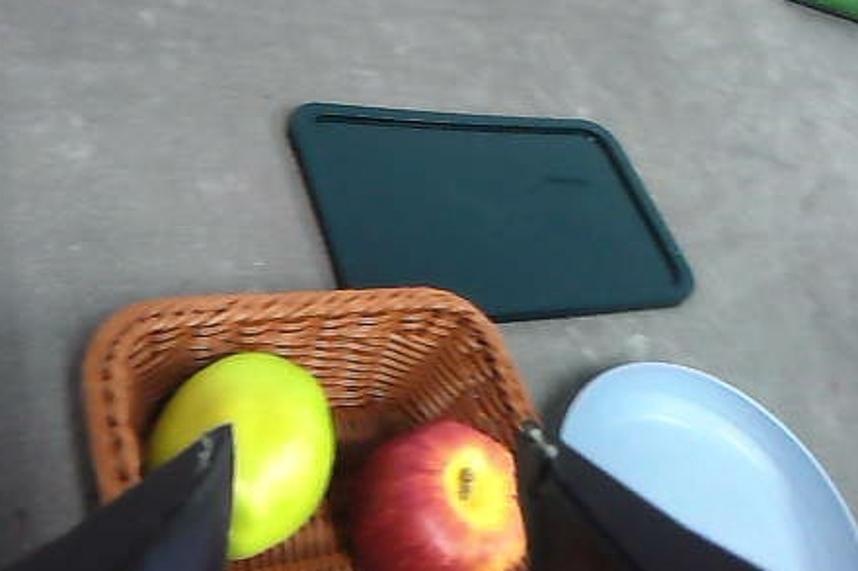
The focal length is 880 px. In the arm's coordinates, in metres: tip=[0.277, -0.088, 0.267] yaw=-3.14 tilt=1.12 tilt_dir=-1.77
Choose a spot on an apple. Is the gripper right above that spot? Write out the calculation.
Apple: at (433, 495)
Going straight down, the gripper lands: below the image
Error right in the image ≈ 0.092 m
Error up in the image ≈ 0.094 m
Image right, in the arm's axes = (cos(yaw), sin(yaw)) = (cos(-3.14), sin(-3.14)) = (-1.000, -0.002)
Image up, in the arm's axes = (-sin(yaw), cos(yaw)) = (0.002, -1.000)
Move = error right × image right + error up × image up = 0.092 × (-1.000, -0.002) + 0.094 × (0.002, -1.000) = (-0.092, -0.094) m
Goal = tip + move = (0.277, -0.088) + (-0.092, -0.094) = (0.185, -0.182) m
Length of the move = √((-0.092)² + (-0.094)²) = 0.132 m
Lined up (within 0.02 m)? 0.132 ≥ 0.02, so no
